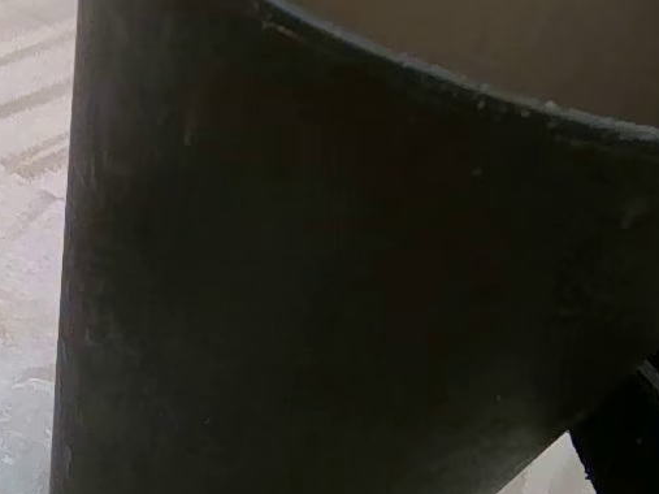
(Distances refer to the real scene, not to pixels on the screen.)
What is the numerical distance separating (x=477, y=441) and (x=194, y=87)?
0.171ft

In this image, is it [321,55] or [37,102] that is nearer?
[321,55]

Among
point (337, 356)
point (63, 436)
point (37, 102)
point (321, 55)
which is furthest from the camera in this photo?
point (37, 102)

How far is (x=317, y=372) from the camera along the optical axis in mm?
90

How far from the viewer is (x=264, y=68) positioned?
0.071 metres

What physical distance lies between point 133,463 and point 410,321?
49 millimetres

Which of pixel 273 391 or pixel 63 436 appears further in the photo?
pixel 63 436

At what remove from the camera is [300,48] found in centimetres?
6.7

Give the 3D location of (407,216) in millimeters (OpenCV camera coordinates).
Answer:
(6, -3, 76)

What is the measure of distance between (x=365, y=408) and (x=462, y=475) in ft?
0.066

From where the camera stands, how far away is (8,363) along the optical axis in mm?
184

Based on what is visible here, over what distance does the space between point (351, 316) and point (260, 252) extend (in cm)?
1.1

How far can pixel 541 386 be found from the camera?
0.095 metres

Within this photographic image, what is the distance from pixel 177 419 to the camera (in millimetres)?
100

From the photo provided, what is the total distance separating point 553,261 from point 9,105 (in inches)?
8.85

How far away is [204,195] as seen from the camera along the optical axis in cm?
8.2

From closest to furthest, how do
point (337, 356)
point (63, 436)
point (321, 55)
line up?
point (321, 55), point (337, 356), point (63, 436)

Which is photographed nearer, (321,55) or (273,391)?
(321,55)

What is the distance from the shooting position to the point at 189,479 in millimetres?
106

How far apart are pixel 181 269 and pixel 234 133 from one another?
20 mm

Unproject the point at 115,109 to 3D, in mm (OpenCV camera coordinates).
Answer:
(-22, -14, 86)

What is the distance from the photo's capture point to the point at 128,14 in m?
0.080

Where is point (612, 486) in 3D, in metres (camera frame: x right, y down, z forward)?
(0.034, 0.029, 0.110)
